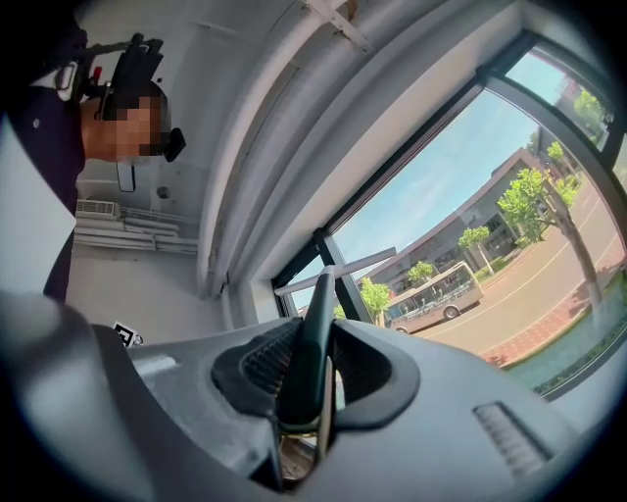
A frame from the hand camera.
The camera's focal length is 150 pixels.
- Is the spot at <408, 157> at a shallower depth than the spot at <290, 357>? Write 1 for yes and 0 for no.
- 0
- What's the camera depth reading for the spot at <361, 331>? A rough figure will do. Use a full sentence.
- The distance between the lens and the spot at <361, 331> is 0.08 metres.
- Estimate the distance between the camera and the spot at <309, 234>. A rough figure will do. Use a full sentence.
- The spot at <309, 234> sits 1.03 metres from the camera.
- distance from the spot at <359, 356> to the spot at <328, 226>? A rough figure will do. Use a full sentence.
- Measured in 3D, the distance from the spot at <359, 356> to the spot at <328, 226> is 0.93 metres.
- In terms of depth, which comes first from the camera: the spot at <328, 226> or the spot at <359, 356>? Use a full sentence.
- Of the spot at <328, 226> and the spot at <359, 356>, the camera is closer to the spot at <359, 356>.
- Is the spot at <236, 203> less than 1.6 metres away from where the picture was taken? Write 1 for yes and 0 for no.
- 1
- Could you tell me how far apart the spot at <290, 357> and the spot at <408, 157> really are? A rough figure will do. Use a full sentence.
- The spot at <408, 157> lies at a distance from the spot at <290, 357> of about 0.95 metres.
